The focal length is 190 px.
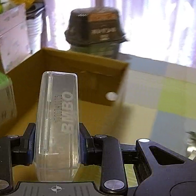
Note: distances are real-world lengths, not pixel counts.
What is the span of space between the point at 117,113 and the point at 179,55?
1350 mm

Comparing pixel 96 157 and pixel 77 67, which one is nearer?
pixel 96 157

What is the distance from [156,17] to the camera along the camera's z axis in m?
1.395

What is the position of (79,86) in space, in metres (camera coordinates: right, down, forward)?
(-0.044, -0.028, 0.477)

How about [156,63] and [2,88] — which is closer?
[2,88]

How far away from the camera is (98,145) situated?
0.329 feet

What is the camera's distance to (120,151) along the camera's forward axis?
8.8 cm

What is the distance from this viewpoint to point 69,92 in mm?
138

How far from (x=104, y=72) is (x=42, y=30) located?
1.385 m

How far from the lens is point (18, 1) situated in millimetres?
1275

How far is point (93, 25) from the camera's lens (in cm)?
55.4

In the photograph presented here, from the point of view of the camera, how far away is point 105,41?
594mm

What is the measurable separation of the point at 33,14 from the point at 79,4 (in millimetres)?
379

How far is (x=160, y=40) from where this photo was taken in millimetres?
1495

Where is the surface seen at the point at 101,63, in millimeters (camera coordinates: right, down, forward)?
(8, -74, 423)

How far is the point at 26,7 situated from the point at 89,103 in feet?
3.898
